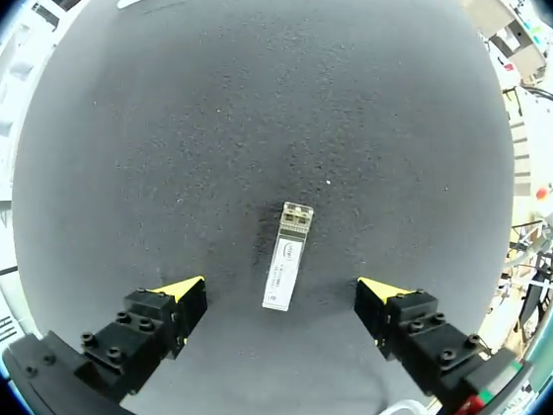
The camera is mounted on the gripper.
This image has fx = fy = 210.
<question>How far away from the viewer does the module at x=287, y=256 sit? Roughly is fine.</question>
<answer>9 cm</answer>
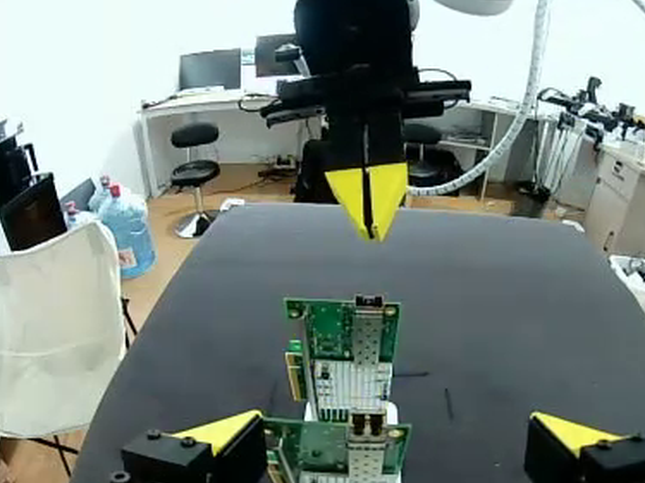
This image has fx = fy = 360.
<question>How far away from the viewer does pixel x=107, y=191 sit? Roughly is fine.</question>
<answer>173 cm</answer>
